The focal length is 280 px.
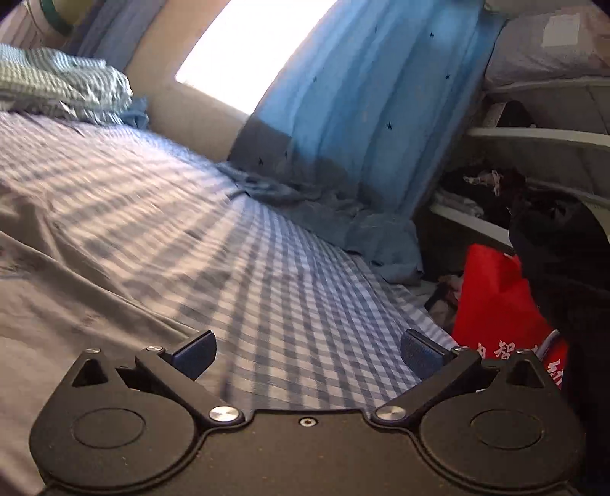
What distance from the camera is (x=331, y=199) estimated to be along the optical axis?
131.0cm

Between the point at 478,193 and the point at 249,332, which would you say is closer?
the point at 249,332

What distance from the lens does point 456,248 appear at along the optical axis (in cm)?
136.0

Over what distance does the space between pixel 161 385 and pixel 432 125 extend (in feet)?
5.02

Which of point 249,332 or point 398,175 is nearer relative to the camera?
point 249,332

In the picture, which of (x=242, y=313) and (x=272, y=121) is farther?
(x=272, y=121)

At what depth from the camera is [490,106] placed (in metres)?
1.23

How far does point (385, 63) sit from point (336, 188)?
0.73 m

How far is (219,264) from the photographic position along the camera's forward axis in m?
0.36

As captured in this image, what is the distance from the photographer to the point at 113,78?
655 millimetres

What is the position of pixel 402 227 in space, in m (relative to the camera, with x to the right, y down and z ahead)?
(0.385, -0.146, 1.138)

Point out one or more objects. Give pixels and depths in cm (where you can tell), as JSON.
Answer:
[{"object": "red bag", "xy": [496, 305], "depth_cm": 44.4}, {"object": "pants", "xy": [57, 305]}]

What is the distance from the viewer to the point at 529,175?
1.10 metres

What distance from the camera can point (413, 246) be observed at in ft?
3.46

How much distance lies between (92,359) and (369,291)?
60.2cm

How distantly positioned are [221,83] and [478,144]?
4.521ft

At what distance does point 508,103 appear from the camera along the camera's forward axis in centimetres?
106.3

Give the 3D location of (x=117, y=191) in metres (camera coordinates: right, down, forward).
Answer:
(-0.302, -0.112, 0.366)
